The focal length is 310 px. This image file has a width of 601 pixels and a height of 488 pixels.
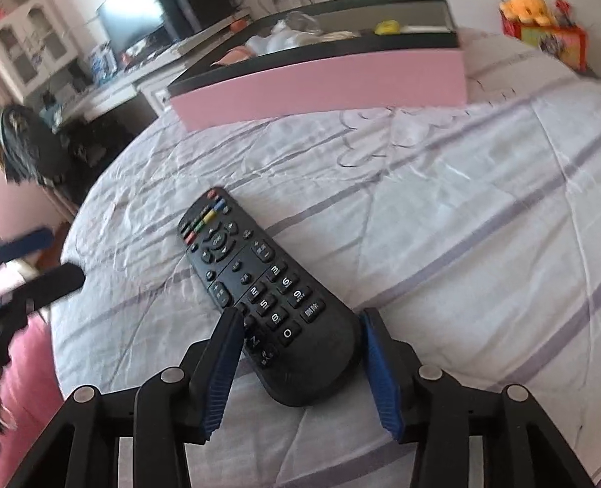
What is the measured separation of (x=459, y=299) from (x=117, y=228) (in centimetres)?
25.5

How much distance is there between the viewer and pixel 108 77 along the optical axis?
5.249ft

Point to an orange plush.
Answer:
(526,5)

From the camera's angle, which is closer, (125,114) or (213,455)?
(213,455)

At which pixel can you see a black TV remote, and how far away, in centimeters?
(264, 291), 12.8 centimeters

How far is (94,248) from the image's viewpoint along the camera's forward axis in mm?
230

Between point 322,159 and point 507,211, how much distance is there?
11.8 centimetres

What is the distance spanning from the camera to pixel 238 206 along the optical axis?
170 mm

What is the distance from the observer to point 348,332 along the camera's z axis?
10.4 cm

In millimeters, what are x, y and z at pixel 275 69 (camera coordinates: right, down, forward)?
(-20, -141, 223)

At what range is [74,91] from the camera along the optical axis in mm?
1704

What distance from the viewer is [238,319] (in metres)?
0.111

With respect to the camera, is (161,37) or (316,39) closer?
(316,39)

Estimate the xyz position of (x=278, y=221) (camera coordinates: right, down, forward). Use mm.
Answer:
(-12, -13, 173)

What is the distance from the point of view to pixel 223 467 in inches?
3.76

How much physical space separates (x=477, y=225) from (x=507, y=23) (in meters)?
1.187

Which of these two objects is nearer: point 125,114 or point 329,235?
point 329,235

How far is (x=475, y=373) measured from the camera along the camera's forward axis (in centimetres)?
8.9

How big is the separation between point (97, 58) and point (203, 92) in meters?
2.173
